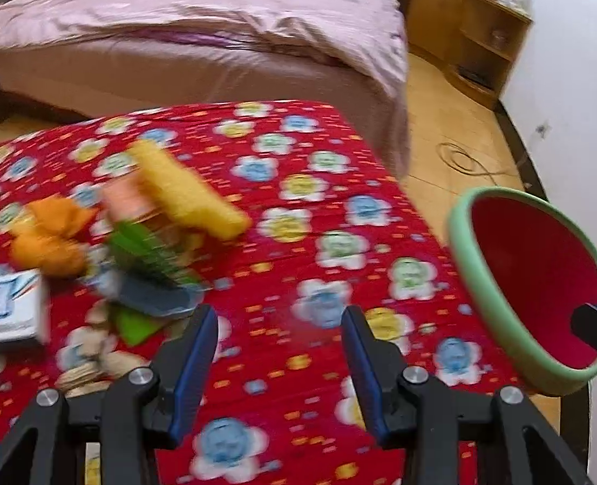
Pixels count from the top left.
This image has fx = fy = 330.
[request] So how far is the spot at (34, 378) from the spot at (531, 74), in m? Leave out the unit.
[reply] 2.408
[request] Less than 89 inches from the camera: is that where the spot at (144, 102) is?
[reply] Yes.
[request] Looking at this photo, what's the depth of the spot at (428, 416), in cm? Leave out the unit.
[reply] 6.4
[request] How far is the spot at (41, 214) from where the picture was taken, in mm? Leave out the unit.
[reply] 191
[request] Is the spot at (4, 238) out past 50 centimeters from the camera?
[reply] No.
